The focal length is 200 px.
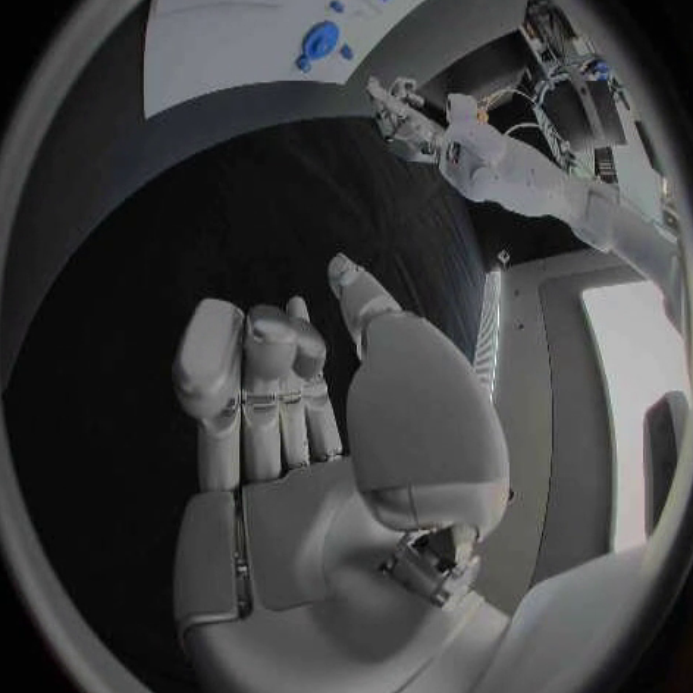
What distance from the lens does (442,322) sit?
4.263 feet

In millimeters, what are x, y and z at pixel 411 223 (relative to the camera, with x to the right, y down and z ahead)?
(412, -614, 1115)

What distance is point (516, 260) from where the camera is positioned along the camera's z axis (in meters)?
2.115

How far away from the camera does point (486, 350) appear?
169.0 cm

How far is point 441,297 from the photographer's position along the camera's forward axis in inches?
51.50

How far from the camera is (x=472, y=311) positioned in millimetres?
1767

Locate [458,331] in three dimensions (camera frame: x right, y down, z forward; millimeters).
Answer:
(932, -101, 1493)

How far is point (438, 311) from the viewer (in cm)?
126.6

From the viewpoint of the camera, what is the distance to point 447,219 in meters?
1.515

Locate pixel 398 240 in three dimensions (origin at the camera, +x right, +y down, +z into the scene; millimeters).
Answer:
(289, -469, 1013)

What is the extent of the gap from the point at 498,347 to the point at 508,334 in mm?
206

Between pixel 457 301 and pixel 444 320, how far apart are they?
0.341 m

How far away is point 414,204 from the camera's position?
1.162 metres

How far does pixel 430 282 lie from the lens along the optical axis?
1.221 meters

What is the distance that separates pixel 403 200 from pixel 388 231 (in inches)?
11.79
